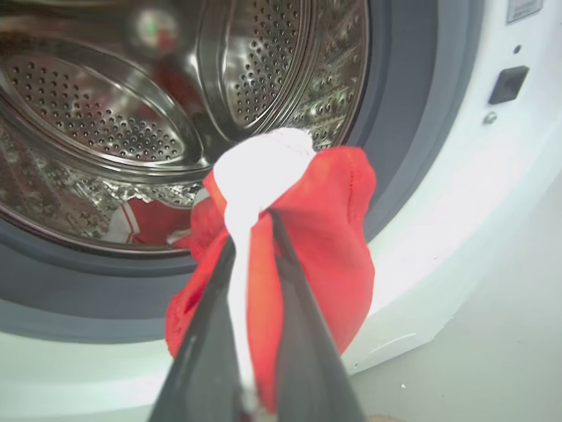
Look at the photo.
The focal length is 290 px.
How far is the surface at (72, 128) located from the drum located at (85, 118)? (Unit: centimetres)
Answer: 2.9
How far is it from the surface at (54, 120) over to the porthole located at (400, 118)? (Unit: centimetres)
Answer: 53.0
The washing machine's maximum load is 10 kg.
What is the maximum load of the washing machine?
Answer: 10 kg
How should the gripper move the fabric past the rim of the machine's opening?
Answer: Keep a firm grip and avoid snagging it.
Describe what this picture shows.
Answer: A gripper holds a red and white piece of fabric in front of the open metal drum of a white washing machine, with more red and white fabric inside.
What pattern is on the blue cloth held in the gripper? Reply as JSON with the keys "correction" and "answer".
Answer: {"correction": "The cloth in the gripper is not blue; it is red and white.", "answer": "It has a white band next to plain red areas."}
